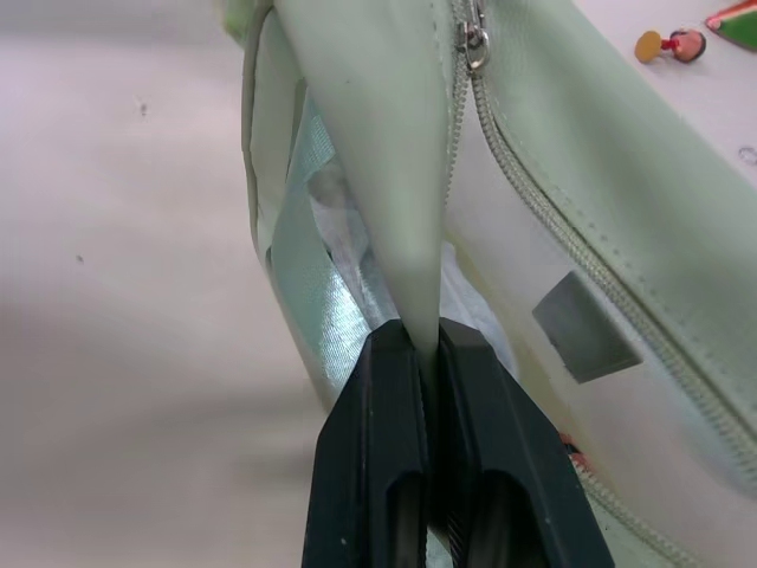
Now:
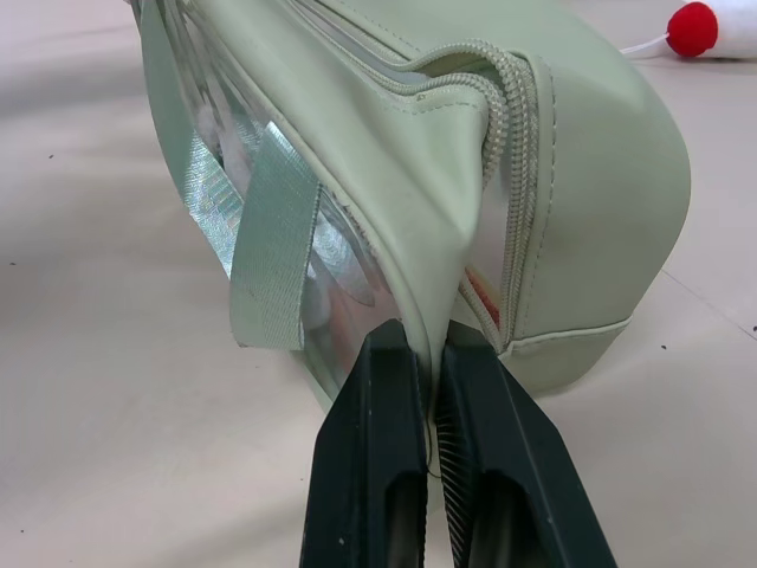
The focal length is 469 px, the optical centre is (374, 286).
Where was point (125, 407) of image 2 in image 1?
[174, 523]
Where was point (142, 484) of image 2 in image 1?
out of view
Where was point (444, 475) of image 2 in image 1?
on the gripper
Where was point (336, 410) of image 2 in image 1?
on the gripper
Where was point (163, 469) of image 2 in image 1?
out of view
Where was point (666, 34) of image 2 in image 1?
out of view
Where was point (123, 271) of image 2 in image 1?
[195, 322]
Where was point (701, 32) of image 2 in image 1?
out of view
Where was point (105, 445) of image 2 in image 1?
out of view
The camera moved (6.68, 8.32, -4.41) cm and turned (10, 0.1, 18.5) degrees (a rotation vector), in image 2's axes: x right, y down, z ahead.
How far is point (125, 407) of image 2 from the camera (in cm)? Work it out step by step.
Same point in image 1: (174, 523)
Lens distortion: small
Without the rotation = (174, 523) rotated by (-10, -0.1, -18.5) degrees = (258, 697)
Disparity in y = 697 - 407 = 290 px
Pixels from centre = 697 - 286 = 411 px
Depth = (focal length * move down - pixels from centre * move ahead) / disparity = (469 * 8.32 - 411 * (-4.41)) / 290 = (3902.08 - (-1812.51)) / 290 = 5714.59 / 290 = 19.7 cm
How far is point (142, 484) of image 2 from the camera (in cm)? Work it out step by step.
Same point in image 1: out of view, so can't triangulate
Estimated depth ≈ 17.7 cm
